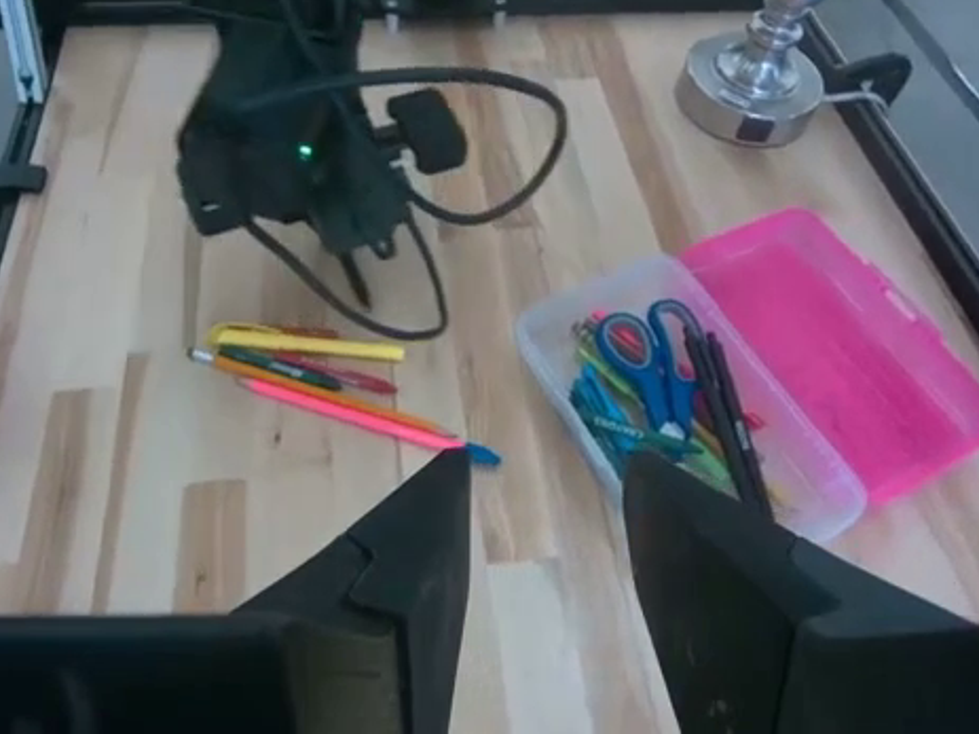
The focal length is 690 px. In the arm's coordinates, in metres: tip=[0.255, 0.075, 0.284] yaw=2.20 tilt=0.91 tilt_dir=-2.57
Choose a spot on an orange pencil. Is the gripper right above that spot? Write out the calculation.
Orange pencil: pixel (201, 356)
Spot straight below the gripper: (459, 690)
Offset right in the picture ≈ -0.178 m
Offset up in the picture ≈ 0.202 m
Picture right, in the arm's axes = (cos(yaw), sin(yaw)) = (cos(2.20), sin(2.20)) = (-0.589, 0.808)
Picture up, in the arm's axes = (-sin(yaw), cos(yaw)) = (-0.808, -0.589)
Move = offset right × picture right + offset up × picture up = -0.178 × (-0.589, 0.808) + 0.202 × (-0.808, -0.589) = (-0.058, -0.263) m
Target = tip + move = (0.255, 0.075) + (-0.058, -0.263) = (0.197, -0.188) m
Length of the move = √((-0.058)² + (-0.263)²) = 0.269 m
Lined up (within 0.02 m)? 0.269 ≥ 0.02, so no
